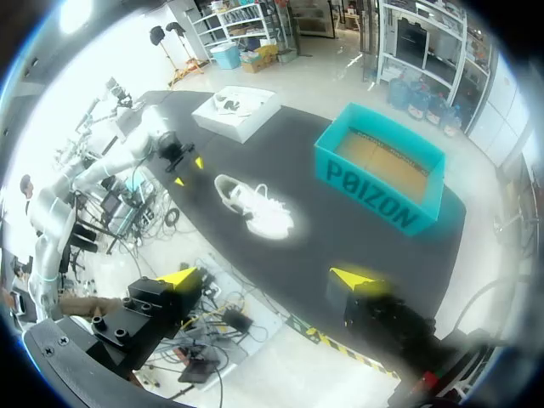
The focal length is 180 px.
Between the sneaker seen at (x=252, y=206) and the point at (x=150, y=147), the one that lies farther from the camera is the point at (x=150, y=147).
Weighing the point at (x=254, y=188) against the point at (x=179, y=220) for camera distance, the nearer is the point at (x=254, y=188).
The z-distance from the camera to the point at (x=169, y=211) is 169.3 centimetres.
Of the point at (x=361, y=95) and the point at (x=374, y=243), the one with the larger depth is the point at (x=361, y=95).
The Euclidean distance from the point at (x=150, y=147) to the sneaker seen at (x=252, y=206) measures 51.4 centimetres.
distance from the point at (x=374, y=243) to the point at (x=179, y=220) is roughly 164.6 centimetres
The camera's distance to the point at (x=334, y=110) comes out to 181.4 centimetres.
